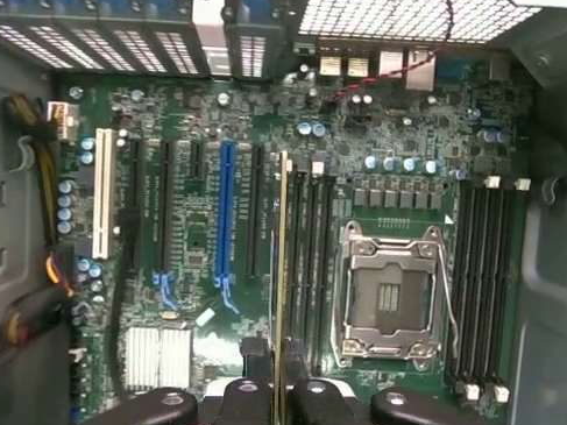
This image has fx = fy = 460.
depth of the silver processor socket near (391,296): 12.8 inches
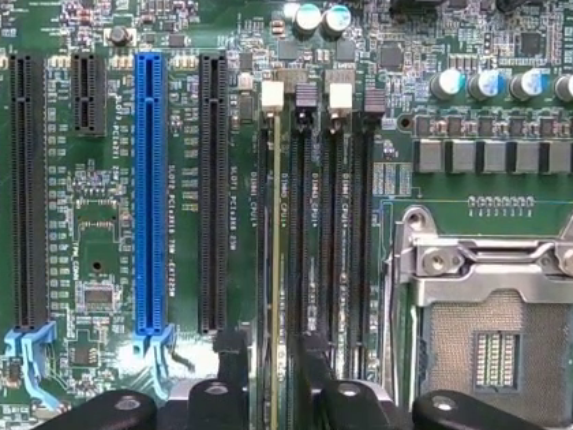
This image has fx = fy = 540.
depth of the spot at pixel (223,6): 6.8 inches
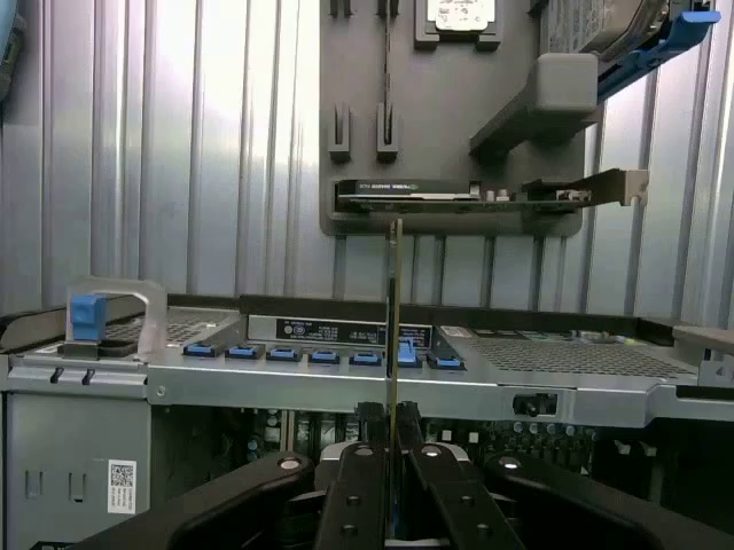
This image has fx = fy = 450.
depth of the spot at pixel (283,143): 13.9 inches
